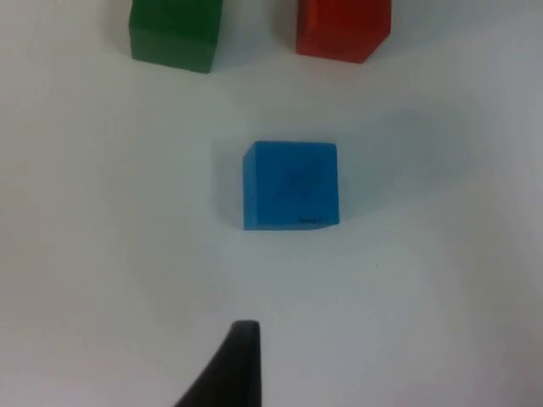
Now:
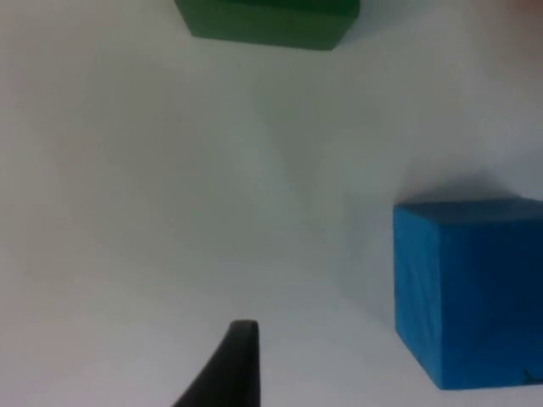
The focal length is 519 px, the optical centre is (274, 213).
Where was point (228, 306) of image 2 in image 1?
[143, 210]
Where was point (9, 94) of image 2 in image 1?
[20, 79]
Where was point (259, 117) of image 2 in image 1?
[167, 104]
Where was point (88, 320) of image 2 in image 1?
[53, 215]
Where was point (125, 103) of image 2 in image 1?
[89, 90]
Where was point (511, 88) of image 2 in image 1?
[302, 102]
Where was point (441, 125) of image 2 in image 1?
[267, 118]
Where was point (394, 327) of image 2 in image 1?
[242, 228]
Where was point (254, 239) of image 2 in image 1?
[161, 172]
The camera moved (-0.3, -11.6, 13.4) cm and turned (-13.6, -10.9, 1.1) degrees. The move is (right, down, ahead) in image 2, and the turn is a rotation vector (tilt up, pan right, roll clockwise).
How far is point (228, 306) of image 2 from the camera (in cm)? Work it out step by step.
In image 1: (143, 210)
Lens distortion: small
With the camera's turn undone = (143, 210) rotated by (13.6, 10.9, -1.1) degrees = (241, 87)
Shift in y = 87 − 306 = -219 px
Pixels from centre = 87 − 213 = -126 px
Depth = (focal length × move down − pixels from centre × move ahead) ÷ shift = (519 × (-11.6) − (-126) × 13.4) ÷ (-219) = (-6020.4 − (-1688.4)) ÷ (-219) = -4332 ÷ (-219) = 19.8 cm
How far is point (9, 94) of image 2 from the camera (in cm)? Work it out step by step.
In image 1: (20, 79)
Lens distortion: small
With the camera's turn undone = (20, 79) rotated by (13.6, 10.9, -1.1) degrees = (113, -44)
Shift in y = -44 − 94 = -138 px
Pixels from centre = -44 − 213 = -257 px
Depth = (focal length × move down − pixels from centre × move ahead) ÷ shift = (519 × (-11.6) − (-257) × 13.4) ÷ (-138) = (-6020.4 − (-3443.8)) ÷ (-138) = -2576.6 ÷ (-138) = 18.7 cm
